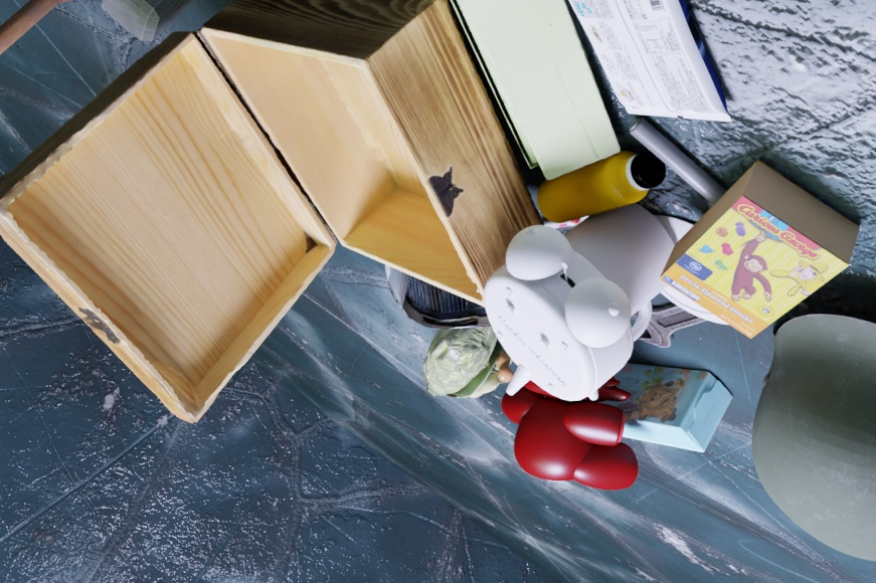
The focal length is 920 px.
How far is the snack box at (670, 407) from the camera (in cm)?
105.6
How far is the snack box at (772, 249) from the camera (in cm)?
69.5
